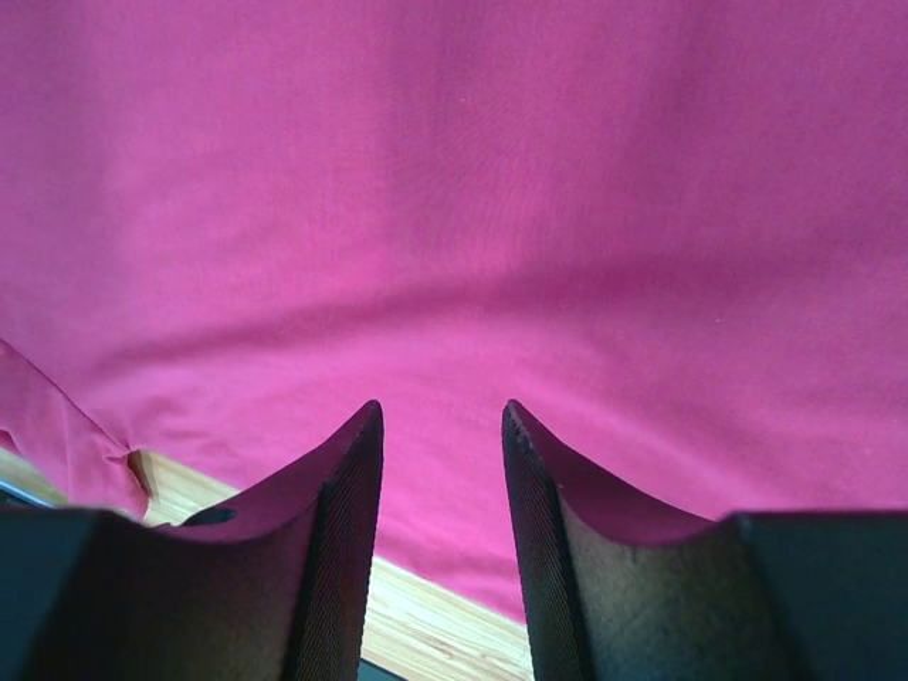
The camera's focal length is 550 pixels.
Tell me the sideways distance I'd have to cover to line up with the cloth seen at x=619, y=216. Roughly is fine. Use a full sentence.
The left/right displacement of the cloth relative to the tool tip is 5 centimetres right.

With 2.5 centimetres more along my pointing direction, would I still be short of the cloth? True or false?
true

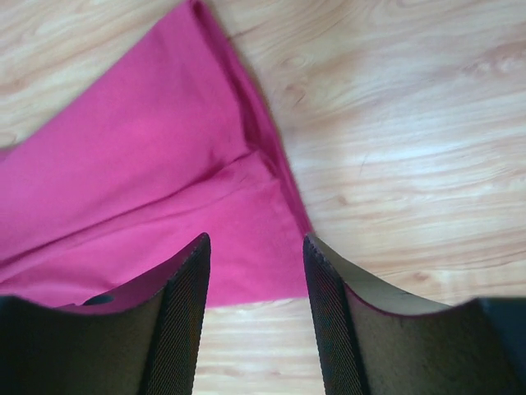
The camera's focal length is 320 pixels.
Tell me the sideways distance I'd have to cover to line up with the fabric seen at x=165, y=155. Roughly is fine. Use a full sentence.
The left/right displacement of the fabric relative to the tool tip is 6 centimetres left.

With 4 centimetres more along my pointing direction, would I still be short of the fabric? True or false?
true

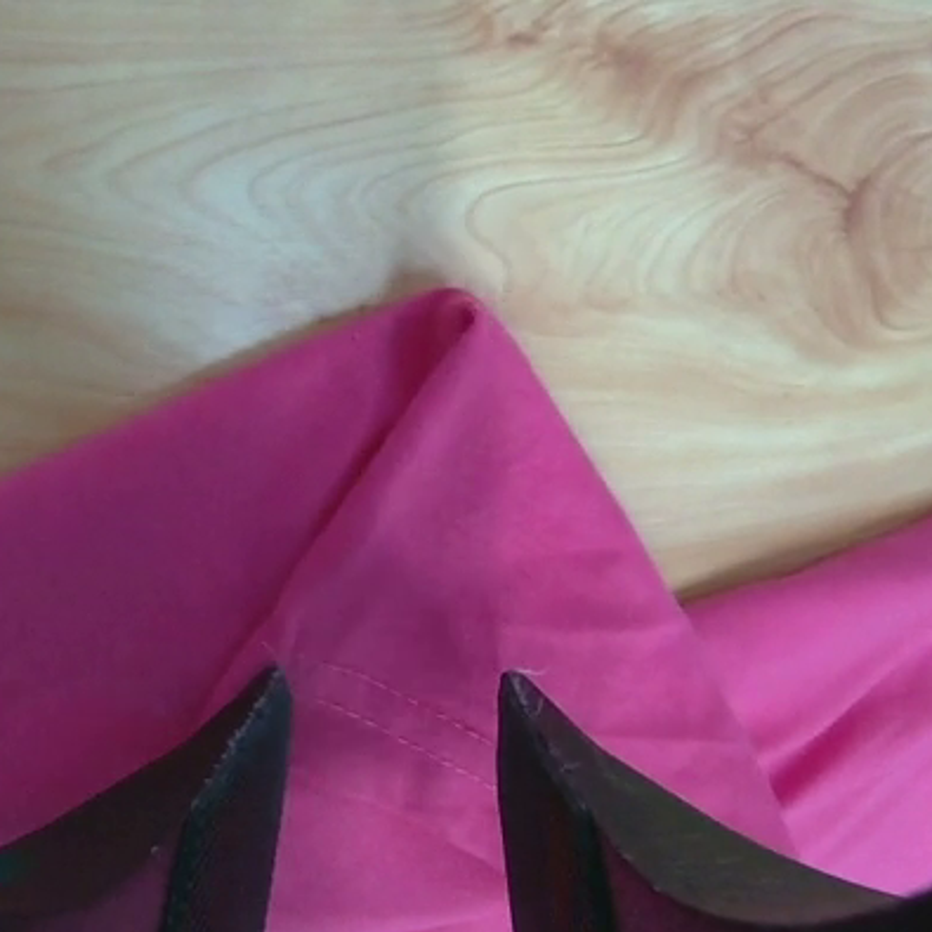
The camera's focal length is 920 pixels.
With 3 centimetres more along my pointing direction, would I still be short of the cloth seen at x=371, y=513? True or false?
false

